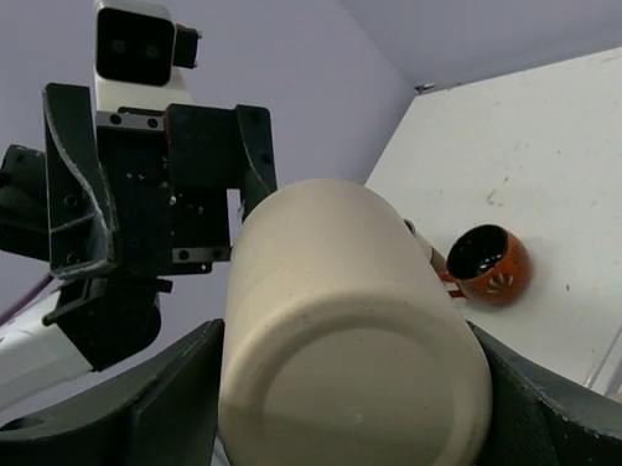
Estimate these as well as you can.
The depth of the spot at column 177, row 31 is 11.7in.
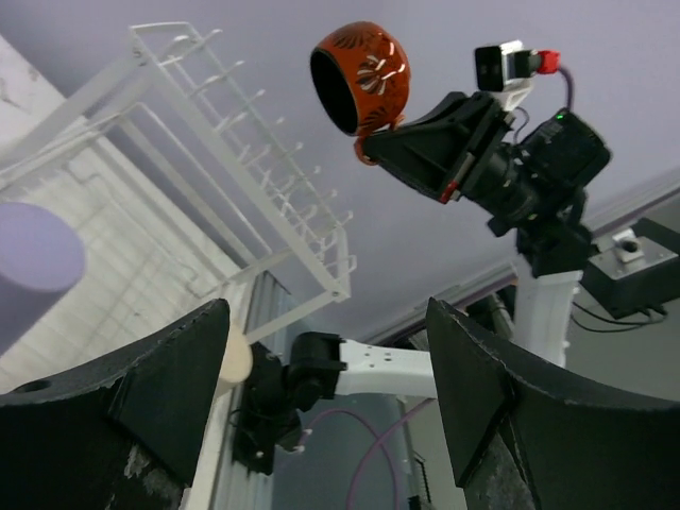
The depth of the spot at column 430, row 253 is 33.0in.
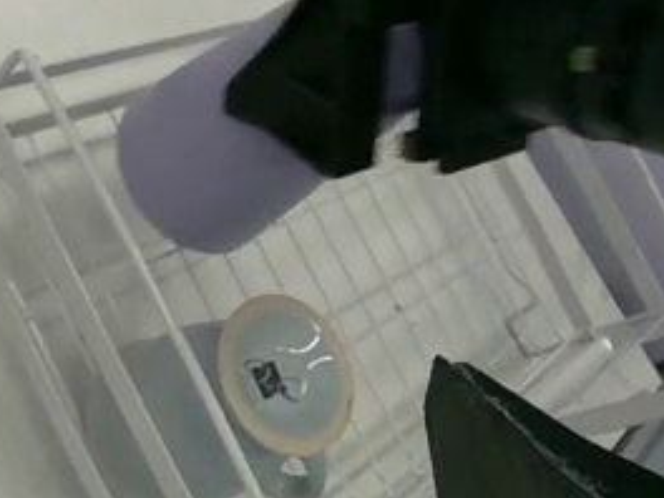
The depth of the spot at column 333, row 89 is 13.3in.
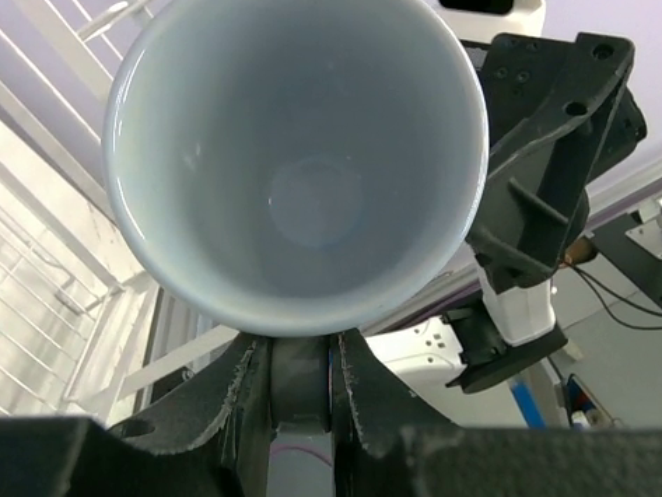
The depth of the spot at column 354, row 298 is 4.7in.
